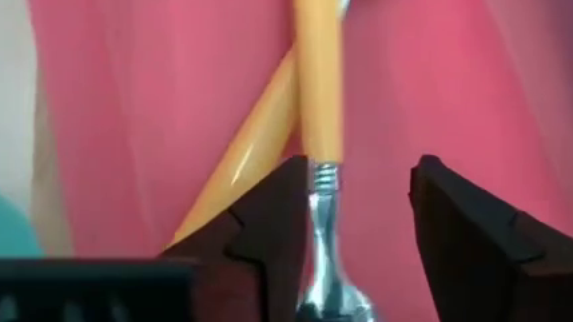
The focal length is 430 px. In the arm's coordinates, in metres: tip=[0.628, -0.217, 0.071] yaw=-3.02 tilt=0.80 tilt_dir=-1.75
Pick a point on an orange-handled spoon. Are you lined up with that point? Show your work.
Orange-handled spoon: at (317, 47)
Going straight down, the gripper lands at: (327, 195)
Offset right in the picture ≈ -0.005 m
Offset up in the picture ≈ 0.049 m
Picture right, in the arm's axes = (cos(yaw), sin(yaw)) = (cos(-3.02), sin(-3.02)) = (-0.993, -0.121)
Picture up, in the arm's axes = (-sin(yaw), cos(yaw)) = (0.121, -0.993)
Move = offset right · picture right + offset up · picture up = -0.005 · (-0.993, -0.121) + 0.049 · (0.121, -0.993) = (0.011, -0.048) m
Goal = tip + move = (0.628, -0.217) + (0.011, -0.048) = (0.639, -0.265) m
Distance to move = √(0.011² + (-0.048)²) = 0.049 m
Lined up (within 0.02 m)? 0.049 ≥ 0.02, so no
